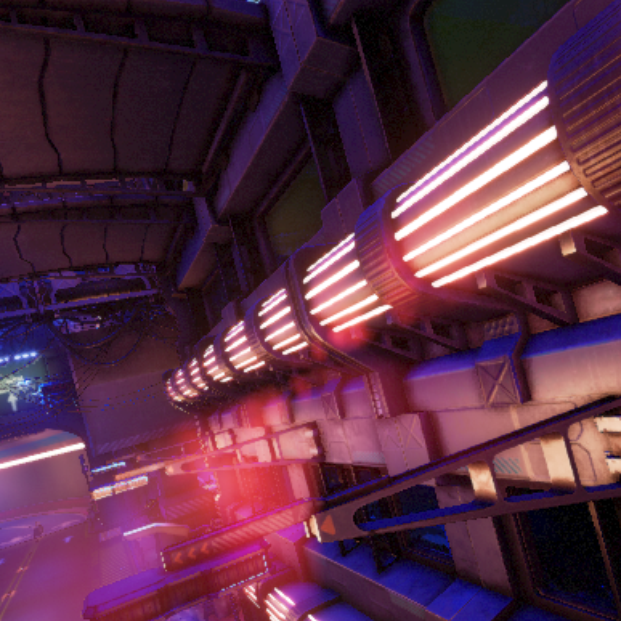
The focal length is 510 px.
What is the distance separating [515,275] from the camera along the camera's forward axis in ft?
11.4

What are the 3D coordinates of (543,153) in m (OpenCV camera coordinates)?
(1.12, -0.74, 2.57)

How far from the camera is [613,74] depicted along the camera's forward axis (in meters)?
2.13

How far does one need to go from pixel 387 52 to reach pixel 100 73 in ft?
11.9

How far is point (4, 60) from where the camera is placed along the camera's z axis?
242 inches

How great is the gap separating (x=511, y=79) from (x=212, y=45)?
4.30 metres

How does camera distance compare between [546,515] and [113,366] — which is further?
[113,366]

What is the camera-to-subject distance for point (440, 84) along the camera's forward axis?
530cm

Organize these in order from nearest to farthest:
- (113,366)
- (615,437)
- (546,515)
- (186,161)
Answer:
(615,437)
(546,515)
(186,161)
(113,366)

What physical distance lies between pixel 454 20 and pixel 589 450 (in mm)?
3961

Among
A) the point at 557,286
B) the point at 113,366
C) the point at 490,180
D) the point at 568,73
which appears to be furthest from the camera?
the point at 113,366

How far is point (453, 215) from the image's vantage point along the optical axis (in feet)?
10.4

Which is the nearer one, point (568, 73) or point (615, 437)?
point (568, 73)

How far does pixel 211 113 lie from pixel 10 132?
277cm

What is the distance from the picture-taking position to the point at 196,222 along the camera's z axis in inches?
434

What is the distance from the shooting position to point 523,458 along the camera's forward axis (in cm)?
404

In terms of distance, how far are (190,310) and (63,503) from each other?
69.4 metres

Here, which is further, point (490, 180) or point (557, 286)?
point (557, 286)

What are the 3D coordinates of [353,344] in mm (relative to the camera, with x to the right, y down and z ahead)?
(445, 374, 5261)

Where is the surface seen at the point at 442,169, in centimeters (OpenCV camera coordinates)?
(81, -85, 329)

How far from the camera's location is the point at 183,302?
49.0ft

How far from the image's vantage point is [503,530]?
5.10m

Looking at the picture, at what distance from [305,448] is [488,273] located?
5.53 meters
